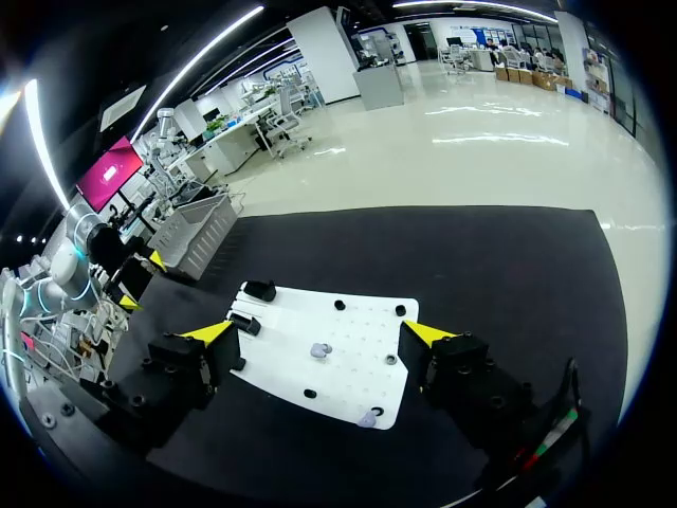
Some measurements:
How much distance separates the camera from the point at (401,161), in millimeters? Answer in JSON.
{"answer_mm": 1914}

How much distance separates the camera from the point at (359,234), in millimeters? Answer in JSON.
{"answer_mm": 372}

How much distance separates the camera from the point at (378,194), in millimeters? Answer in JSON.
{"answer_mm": 1713}

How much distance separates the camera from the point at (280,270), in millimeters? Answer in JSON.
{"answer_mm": 385}

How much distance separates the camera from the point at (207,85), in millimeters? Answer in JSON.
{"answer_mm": 4538}

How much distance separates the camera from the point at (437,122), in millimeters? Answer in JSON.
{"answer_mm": 2241}

